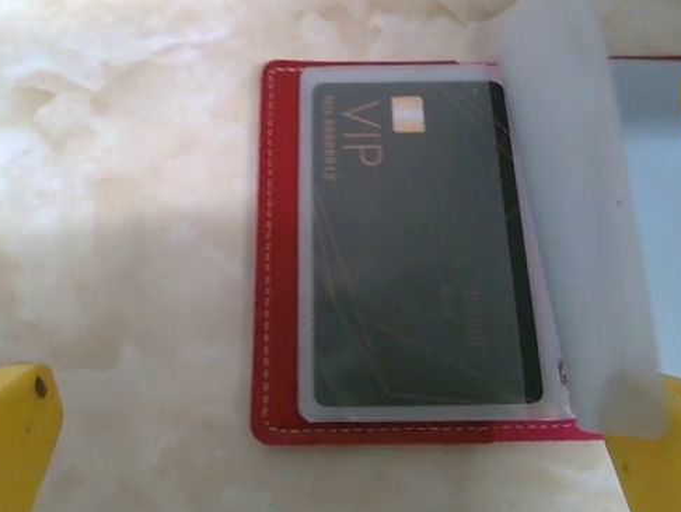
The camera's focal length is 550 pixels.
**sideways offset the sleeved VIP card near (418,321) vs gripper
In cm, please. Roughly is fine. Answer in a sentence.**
Measured sideways from the fingers, the position of the sleeved VIP card near (418,321) is 2 cm right.

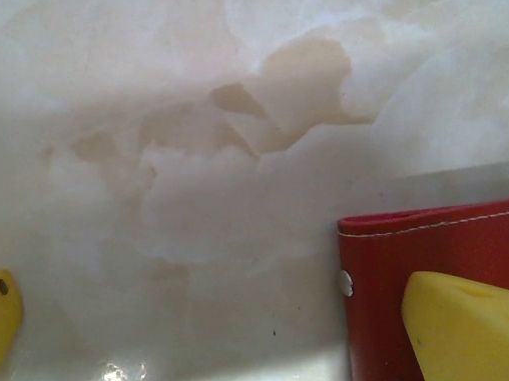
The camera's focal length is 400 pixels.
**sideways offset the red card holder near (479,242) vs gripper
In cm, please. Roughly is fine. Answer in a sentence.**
Measured sideways from the fingers, the position of the red card holder near (479,242) is 7 cm right.

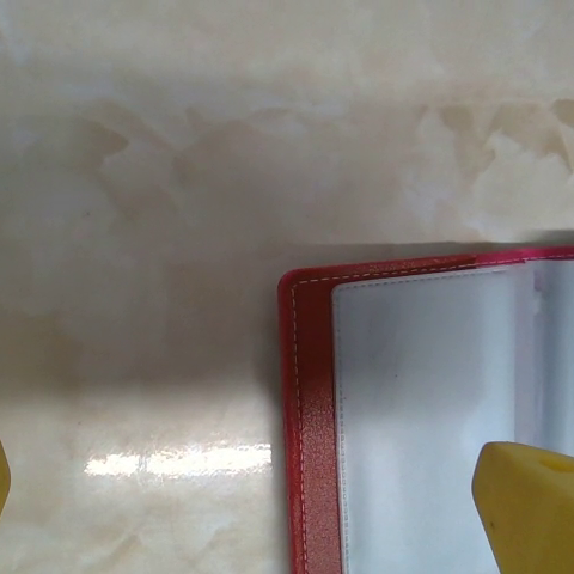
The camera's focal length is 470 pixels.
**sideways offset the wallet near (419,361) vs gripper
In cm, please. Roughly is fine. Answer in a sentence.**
Measured sideways from the fingers, the position of the wallet near (419,361) is 5 cm right.

